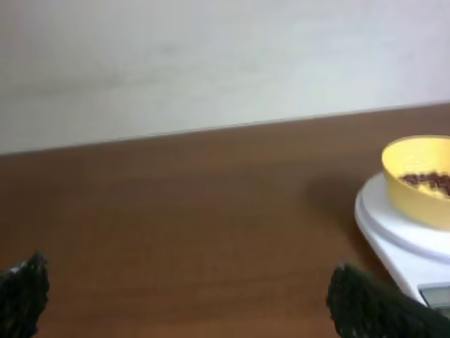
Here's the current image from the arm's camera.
Relative to the hand, does the pale yellow bowl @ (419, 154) fall on the left or right?

Right

What's the lateral misalignment of the scale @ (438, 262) relative to the jaws?

Right 232 millimetres

How deep is the scale relative to the fingertips, in the gripper's pointing direction?

About 147 millimetres

Checking: how far is the pale yellow bowl from my camera right now?

About 352 millimetres

